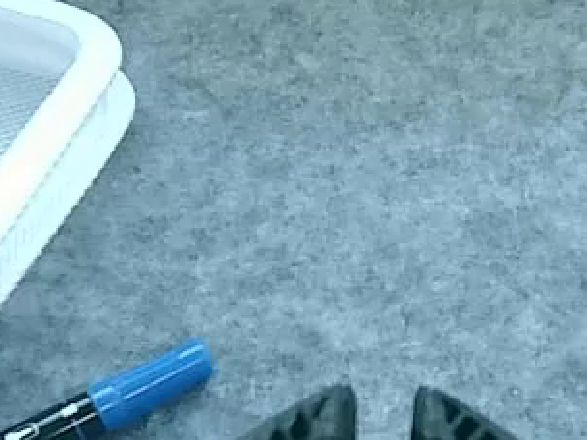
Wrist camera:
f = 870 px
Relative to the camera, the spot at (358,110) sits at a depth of 9.4 inches.
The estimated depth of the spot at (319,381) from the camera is 7.6 inches.
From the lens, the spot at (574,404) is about 7.2 inches away.
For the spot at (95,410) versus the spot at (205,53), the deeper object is the spot at (205,53).
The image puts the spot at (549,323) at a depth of 7.7 inches.
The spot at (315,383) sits 7.6 inches from the camera.
